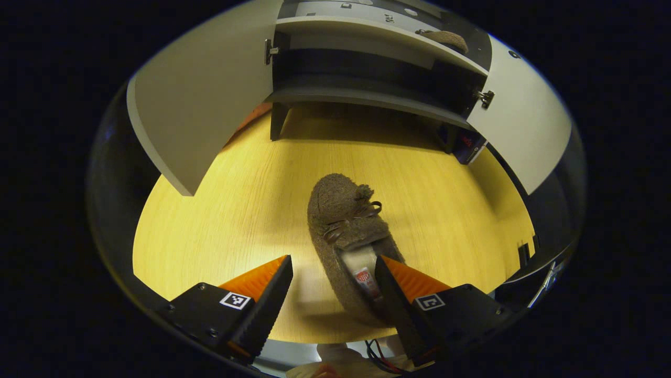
pixel <311, 273> vs pixel <320, 72> farther: pixel <320, 72>
pixel <432, 143> depth value (centimeters): 40.1
viewer distance to pixel <446, 238> (centimeters): 23.4
nearest to cam (pixel <417, 93>|pixel <225, 254>): pixel <225, 254>
distance from pixel <446, 238> to pixel <369, 137> (centimeters): 30.2
pixel <369, 137> z distance from camera (centimeters): 37.9
